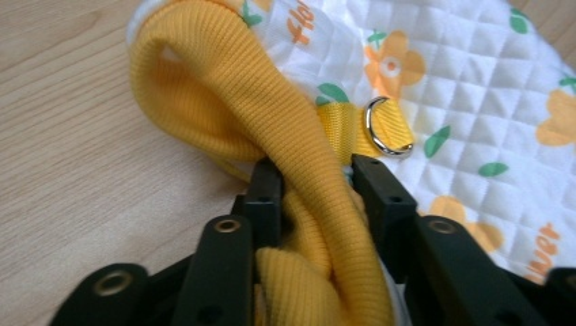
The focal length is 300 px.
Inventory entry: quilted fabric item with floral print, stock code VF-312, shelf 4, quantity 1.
Q1. camera to the spot at column 189, row 68 distance pls
Round it.
A1. 3 inches.

Q2. How far does the spot at column 128, row 121 lie from the point of view of this shot? Round it.
A2. 5 inches.

Q3. Check which of the spot at column 148, row 44 and the spot at column 50, row 189 is farther from the camera.
A3. The spot at column 50, row 189.

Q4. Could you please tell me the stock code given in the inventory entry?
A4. VF-312

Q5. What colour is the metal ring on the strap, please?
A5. Shiny silver

Q6. Please tell me the depth of the quilted cloth near column 469, row 87 as seen from the camera. Round it.
A6. 4 inches.

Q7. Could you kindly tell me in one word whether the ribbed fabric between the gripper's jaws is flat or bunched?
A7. Bunched

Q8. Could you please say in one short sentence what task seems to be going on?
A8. The gripper seems to be handling a piece of ribbed fabric on a table.

